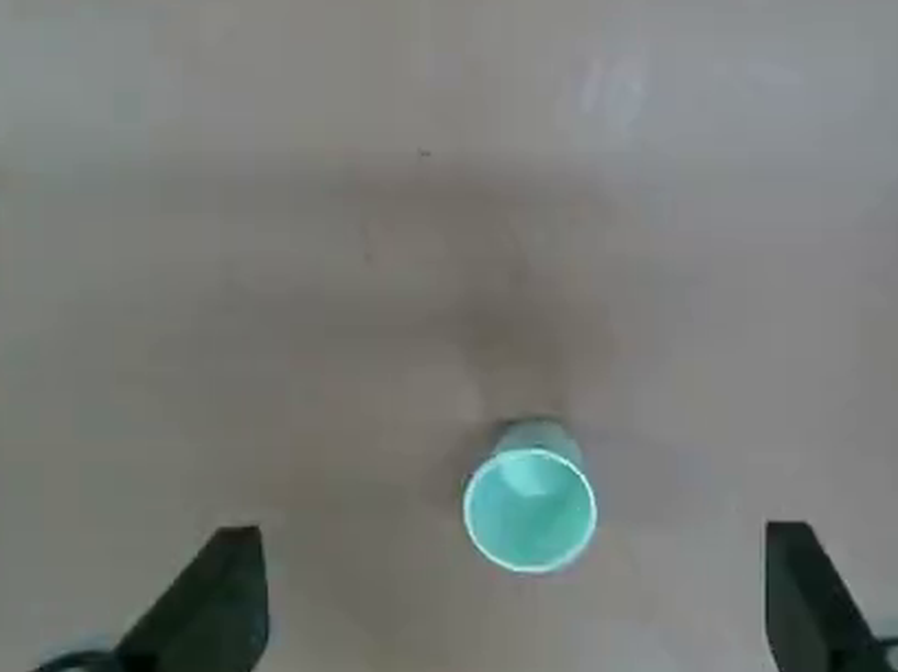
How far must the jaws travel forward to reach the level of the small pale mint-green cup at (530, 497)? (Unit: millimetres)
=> Roughly 393 millimetres ahead of the tips.
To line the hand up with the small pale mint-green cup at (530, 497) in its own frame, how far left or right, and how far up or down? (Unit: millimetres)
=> It's 19 millimetres to the left and 169 millimetres down in the gripper's frame.
